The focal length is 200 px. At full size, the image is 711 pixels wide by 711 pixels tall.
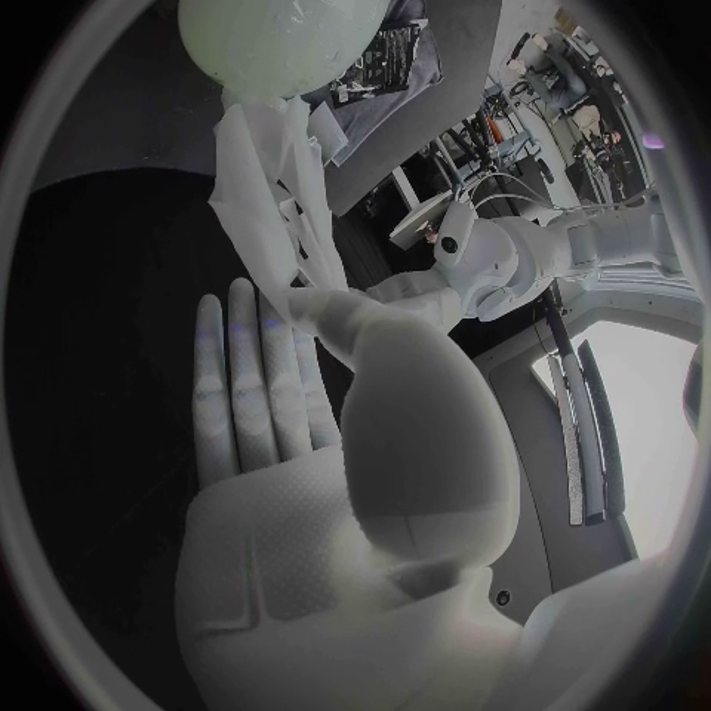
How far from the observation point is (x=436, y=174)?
4.323 feet

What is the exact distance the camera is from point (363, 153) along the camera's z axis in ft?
1.395

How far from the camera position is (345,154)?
1.270 ft

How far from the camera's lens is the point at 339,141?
1.078 feet
